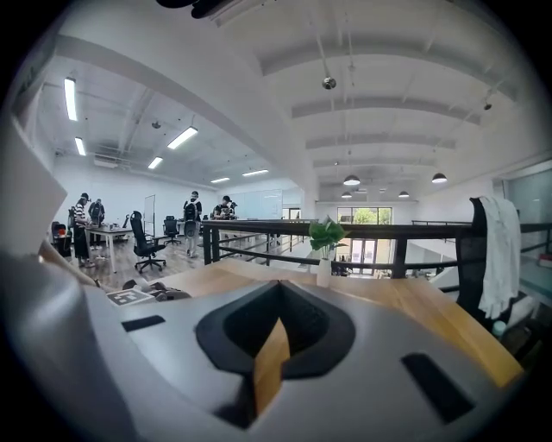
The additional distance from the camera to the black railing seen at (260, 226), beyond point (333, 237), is 44 cm.
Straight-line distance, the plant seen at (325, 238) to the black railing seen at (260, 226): 52 cm.
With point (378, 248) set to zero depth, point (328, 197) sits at 200 cm.
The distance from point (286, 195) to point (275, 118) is 370 cm.
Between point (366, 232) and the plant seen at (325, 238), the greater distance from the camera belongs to point (366, 232).
